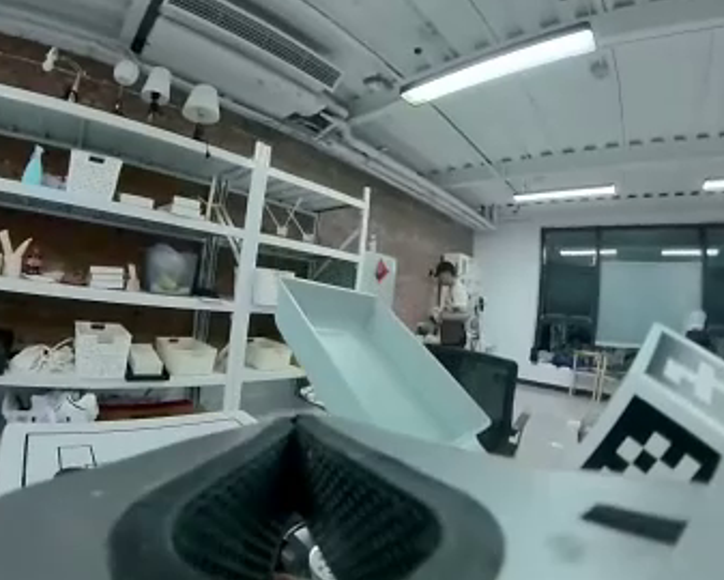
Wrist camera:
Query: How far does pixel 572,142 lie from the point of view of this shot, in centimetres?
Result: 309.0 cm
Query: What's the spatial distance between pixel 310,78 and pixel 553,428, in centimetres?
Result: 420.6 cm
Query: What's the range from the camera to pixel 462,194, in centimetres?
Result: 490.4 cm
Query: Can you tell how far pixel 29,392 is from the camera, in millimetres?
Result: 1075 mm
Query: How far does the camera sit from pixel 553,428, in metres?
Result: 3.486 m
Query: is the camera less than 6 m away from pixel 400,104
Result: Yes
